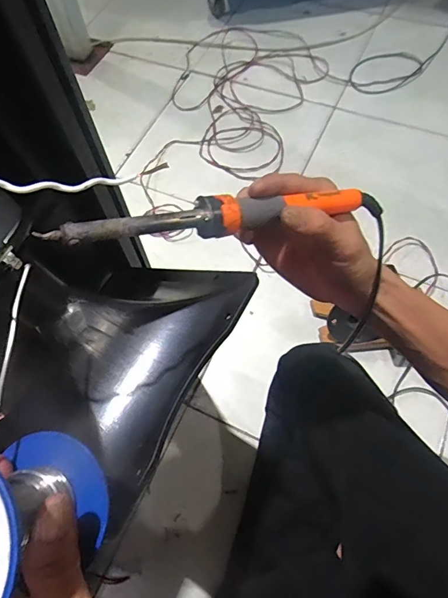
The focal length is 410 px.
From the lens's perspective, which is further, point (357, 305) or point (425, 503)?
point (425, 503)

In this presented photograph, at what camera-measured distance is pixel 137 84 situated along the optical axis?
1.028 metres

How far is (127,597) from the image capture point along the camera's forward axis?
23.11 inches

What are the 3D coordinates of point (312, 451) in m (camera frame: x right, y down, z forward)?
(0.110, 0.192, 0.525)

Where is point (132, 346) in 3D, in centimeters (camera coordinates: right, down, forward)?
(-6.2, 3.2, 27.5)

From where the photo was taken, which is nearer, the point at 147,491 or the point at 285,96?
the point at 147,491

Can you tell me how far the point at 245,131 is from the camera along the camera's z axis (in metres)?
0.970

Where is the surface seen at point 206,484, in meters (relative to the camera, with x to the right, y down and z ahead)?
(-0.028, 0.297, 0.657)

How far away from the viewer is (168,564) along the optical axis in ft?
2.005

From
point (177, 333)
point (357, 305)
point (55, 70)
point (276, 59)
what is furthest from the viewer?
point (276, 59)

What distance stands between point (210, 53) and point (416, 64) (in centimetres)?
53.7

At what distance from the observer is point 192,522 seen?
0.635m

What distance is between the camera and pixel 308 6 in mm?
1206

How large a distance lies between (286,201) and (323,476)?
1.241 feet

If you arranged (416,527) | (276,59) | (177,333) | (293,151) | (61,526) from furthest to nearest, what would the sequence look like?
1. (276,59)
2. (293,151)
3. (416,527)
4. (177,333)
5. (61,526)

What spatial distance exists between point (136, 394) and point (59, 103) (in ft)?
0.605

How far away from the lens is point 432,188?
2.797ft

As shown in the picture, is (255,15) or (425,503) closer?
(425,503)

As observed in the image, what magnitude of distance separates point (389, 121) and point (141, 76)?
627 millimetres

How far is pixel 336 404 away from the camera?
0.529m

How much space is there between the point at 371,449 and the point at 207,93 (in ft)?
2.948

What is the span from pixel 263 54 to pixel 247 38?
59mm

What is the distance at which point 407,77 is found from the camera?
3.415 feet
